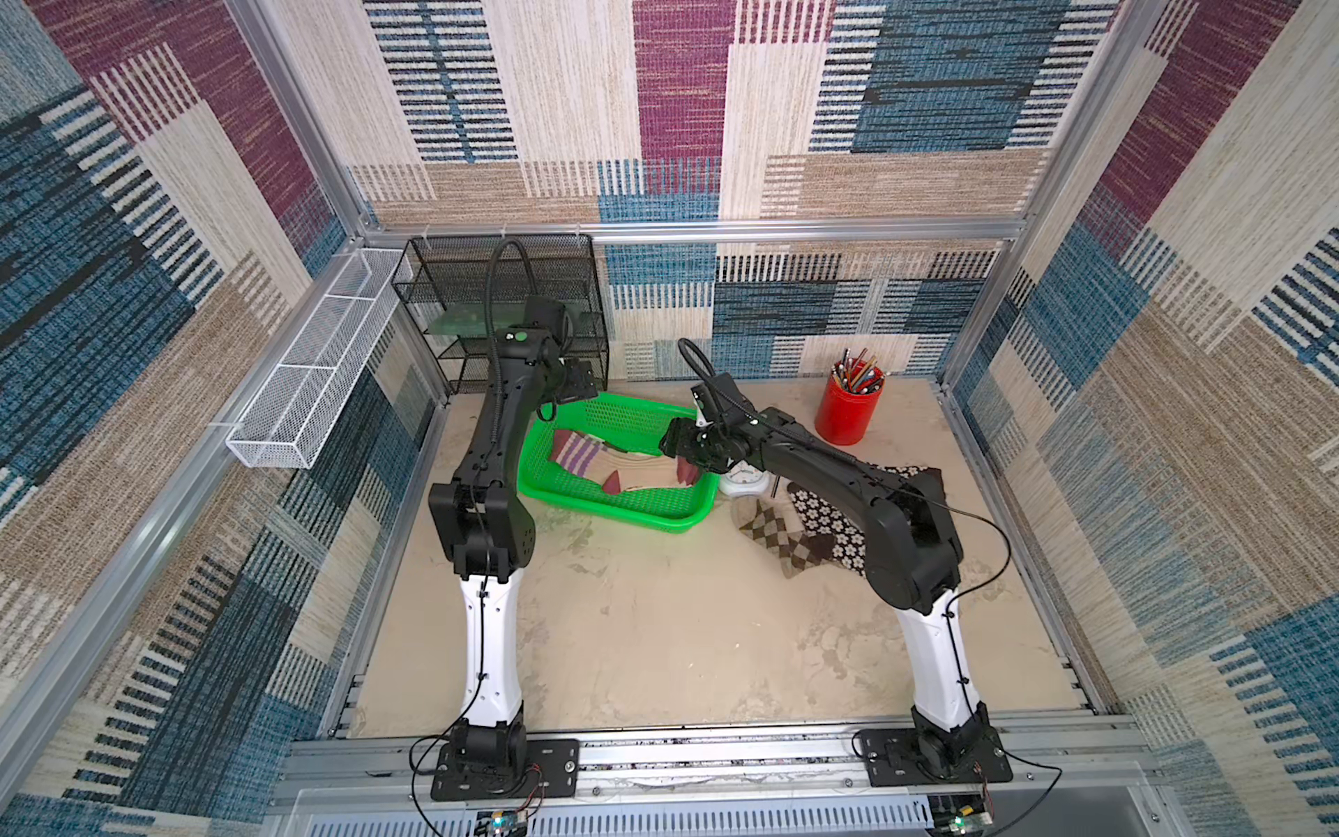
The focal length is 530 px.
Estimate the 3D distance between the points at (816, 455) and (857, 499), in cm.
8.0
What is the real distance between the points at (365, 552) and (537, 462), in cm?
34.3
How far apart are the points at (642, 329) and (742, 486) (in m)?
0.410
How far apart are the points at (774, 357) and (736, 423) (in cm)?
51.5
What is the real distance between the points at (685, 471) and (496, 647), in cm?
46.5
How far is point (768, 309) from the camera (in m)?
1.129
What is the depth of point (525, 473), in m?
0.994
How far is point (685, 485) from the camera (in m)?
1.015
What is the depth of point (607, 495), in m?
1.025
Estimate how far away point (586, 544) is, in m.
0.977
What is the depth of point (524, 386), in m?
0.663
